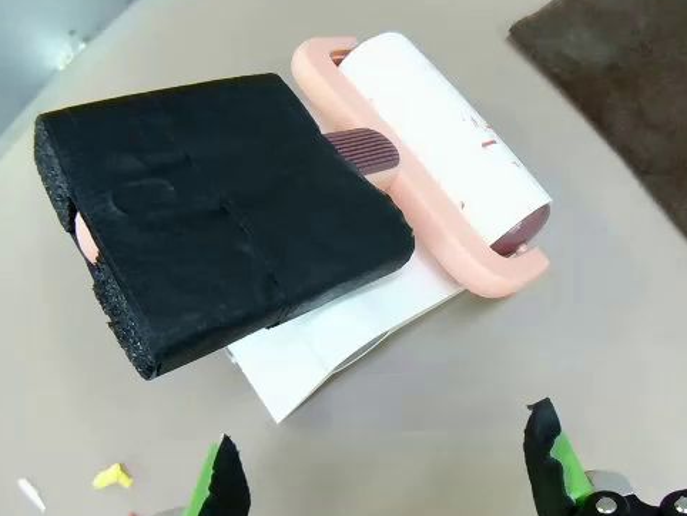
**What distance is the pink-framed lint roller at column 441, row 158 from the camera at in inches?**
7.6

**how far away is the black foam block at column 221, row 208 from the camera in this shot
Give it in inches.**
5.0

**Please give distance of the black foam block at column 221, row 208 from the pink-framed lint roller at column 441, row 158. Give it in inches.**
3.9

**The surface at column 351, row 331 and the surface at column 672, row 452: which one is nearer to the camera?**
surface at column 351, row 331

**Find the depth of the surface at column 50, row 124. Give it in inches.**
4.8

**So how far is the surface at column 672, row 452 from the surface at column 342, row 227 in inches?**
8.0

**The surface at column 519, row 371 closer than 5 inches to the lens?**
No.

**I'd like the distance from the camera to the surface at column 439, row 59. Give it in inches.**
10.4

